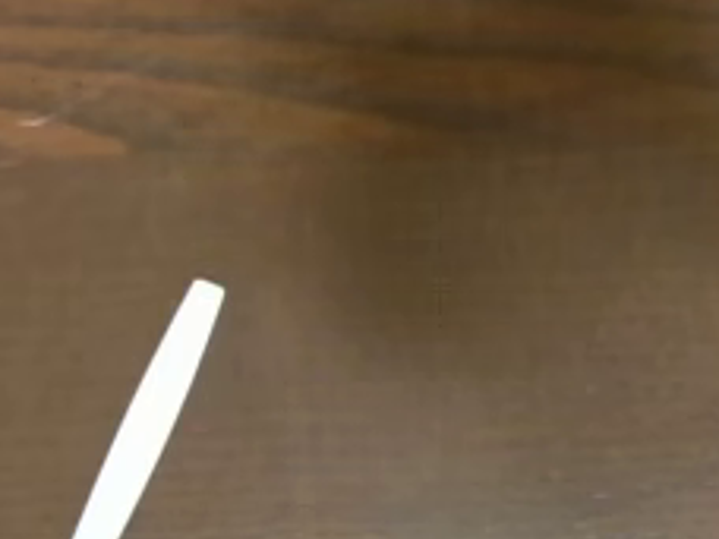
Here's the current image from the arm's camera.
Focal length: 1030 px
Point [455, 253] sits 0.267 m from the camera.
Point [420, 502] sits 0.259 m from the camera.
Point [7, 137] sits 0.292 m from the camera.
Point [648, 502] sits 0.249 m from the camera.
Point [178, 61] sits 0.288 m from the camera.
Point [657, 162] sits 0.261 m from the camera.
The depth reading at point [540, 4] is 0.273 m.
